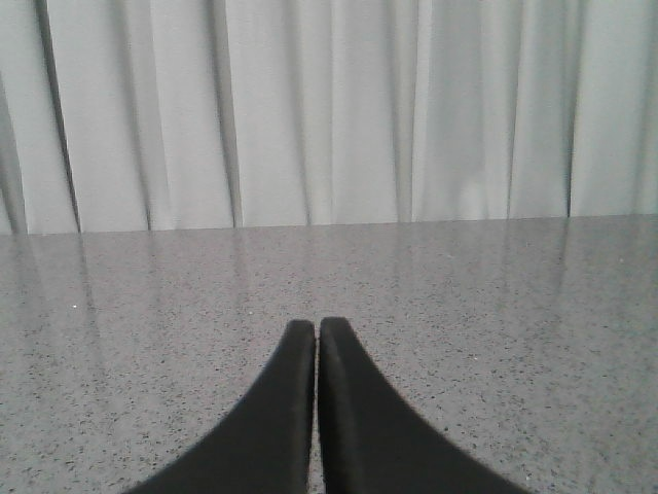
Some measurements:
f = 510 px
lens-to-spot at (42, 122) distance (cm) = 76
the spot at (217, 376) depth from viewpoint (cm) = 39
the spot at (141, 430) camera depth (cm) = 34
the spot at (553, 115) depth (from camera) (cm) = 75
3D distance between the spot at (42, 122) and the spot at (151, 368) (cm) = 52
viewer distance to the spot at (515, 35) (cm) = 72
